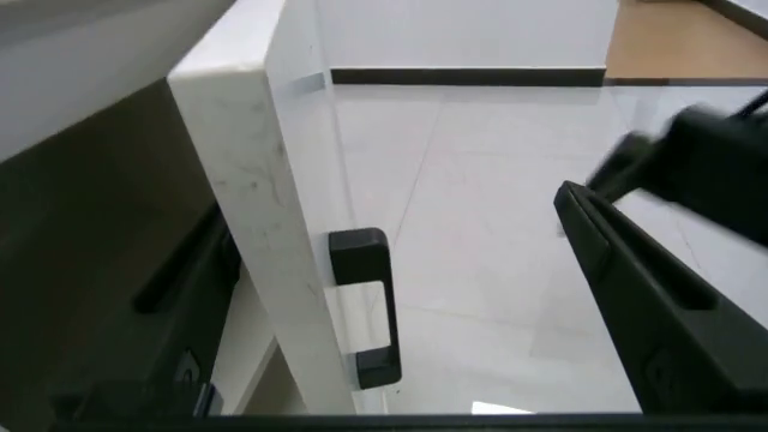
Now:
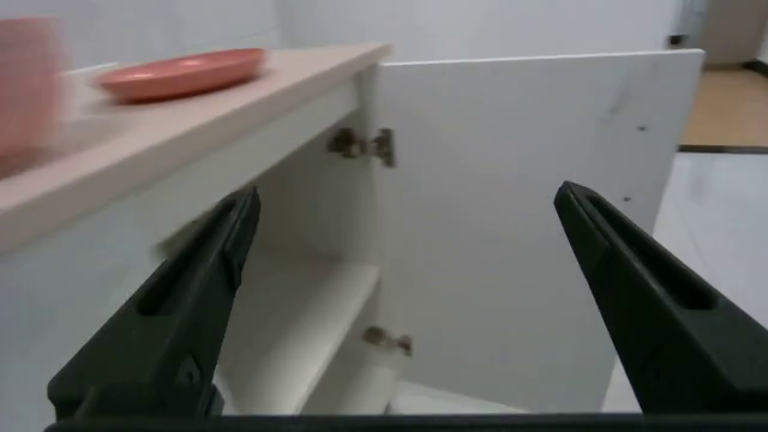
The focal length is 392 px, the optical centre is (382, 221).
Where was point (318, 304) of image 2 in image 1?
[236, 304]
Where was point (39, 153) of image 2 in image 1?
out of view
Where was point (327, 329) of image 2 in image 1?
[247, 339]
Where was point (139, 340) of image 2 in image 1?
on the gripper
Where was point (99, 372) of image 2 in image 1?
on the gripper
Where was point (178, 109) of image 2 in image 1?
out of view
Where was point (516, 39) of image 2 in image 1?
out of view
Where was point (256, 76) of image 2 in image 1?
out of view
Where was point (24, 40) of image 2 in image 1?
out of view
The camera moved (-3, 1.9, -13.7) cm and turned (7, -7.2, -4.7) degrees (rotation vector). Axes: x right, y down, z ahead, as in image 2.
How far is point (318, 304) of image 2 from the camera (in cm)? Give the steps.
In image 1: (236, 304)
Lens distortion: small
Corrected for the turn = (236, 304) rotated by (-7, 7.2, 4.7) degrees = (278, 341)
Parallax in x = 278 − 318 = -40 px
Pixels from centre = 278 − 382 = -104 px
Depth = (focal length × move right − pixels from centre × move ahead) ÷ parallax = (392 × (-3) − (-104) × (-13.7)) ÷ (-40) = (-1176 − 1424.8) ÷ (-40) = -2600.8 ÷ (-40) = 65.0 cm
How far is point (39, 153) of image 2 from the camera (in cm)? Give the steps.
In image 1: out of view, so can't triangulate
Estimated depth ≈ 25.6 cm
